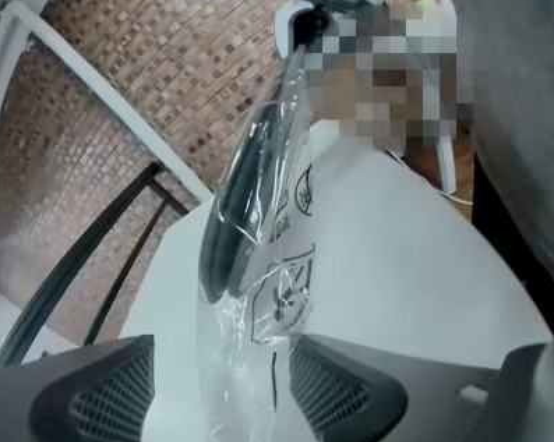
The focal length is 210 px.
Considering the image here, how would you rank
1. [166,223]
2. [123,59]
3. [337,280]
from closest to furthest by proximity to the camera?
[337,280], [123,59], [166,223]

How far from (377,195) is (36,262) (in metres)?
3.566

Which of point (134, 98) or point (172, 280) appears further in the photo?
point (134, 98)

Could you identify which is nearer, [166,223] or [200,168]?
[200,168]

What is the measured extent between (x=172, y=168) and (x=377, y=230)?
1250mm

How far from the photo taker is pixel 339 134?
41.6 cm

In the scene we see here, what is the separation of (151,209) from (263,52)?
4.457 feet

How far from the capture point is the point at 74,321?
247.4cm

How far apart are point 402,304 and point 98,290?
10.227 feet

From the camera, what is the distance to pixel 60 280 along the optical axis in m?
0.445

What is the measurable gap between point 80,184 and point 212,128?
121.8 centimetres

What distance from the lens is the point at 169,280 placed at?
40.0cm

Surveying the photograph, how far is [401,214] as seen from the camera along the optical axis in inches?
8.70

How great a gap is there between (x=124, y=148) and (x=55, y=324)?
478.8cm

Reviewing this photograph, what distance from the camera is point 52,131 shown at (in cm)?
94.1

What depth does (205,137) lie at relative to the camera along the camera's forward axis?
1241mm

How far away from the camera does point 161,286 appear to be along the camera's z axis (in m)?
0.402

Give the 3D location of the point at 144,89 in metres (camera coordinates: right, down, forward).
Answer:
(-0.754, -0.831, 0.999)

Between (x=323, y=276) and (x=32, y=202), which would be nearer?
(x=323, y=276)

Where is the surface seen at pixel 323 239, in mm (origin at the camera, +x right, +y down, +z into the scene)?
(56, 21, 259)

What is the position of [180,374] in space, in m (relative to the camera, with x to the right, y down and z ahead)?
(-0.113, 0.200, 0.211)

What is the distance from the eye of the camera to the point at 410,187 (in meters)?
0.235

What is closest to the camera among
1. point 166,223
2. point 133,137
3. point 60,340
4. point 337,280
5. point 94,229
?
point 337,280
